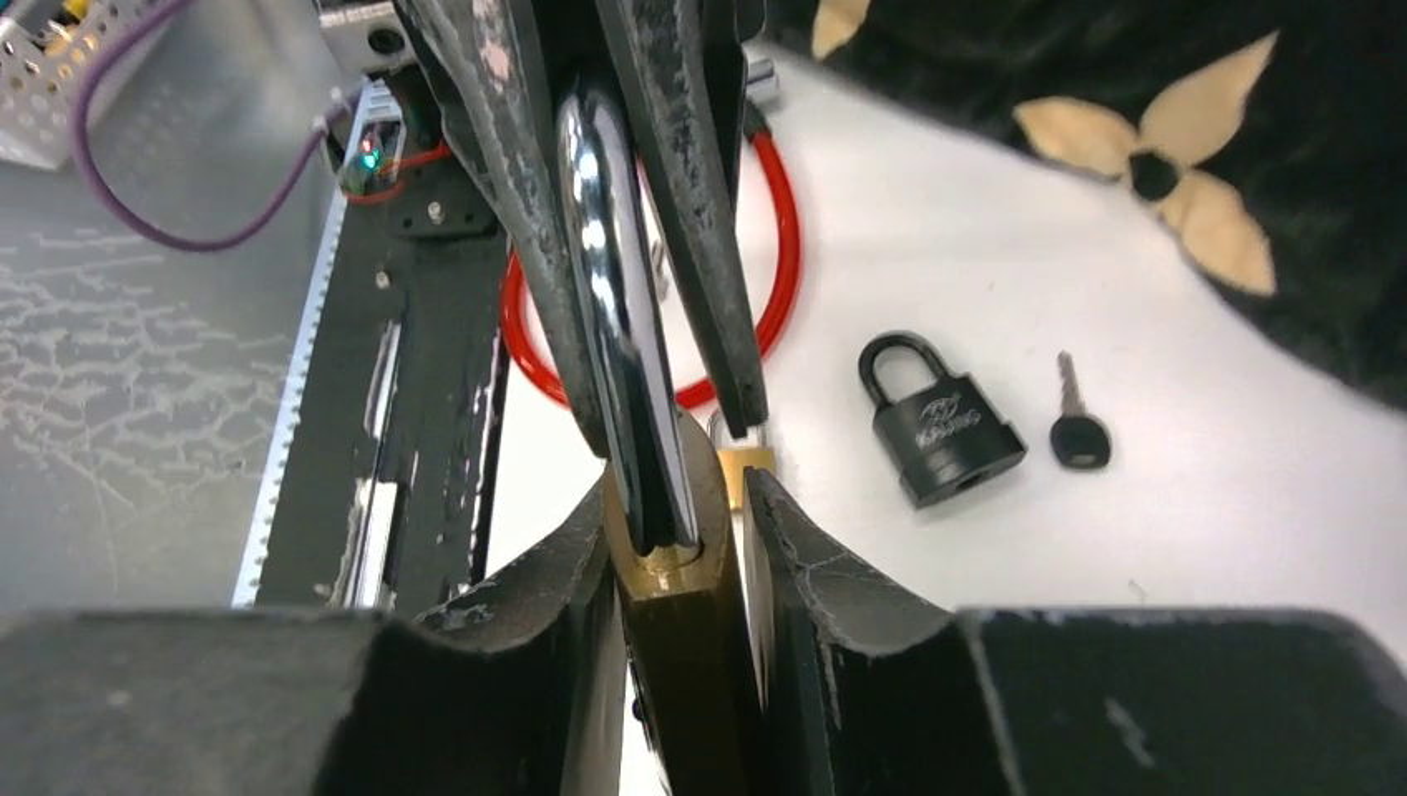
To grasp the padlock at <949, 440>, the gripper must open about 2.1 inches.
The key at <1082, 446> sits 13.5 inches from the camera.
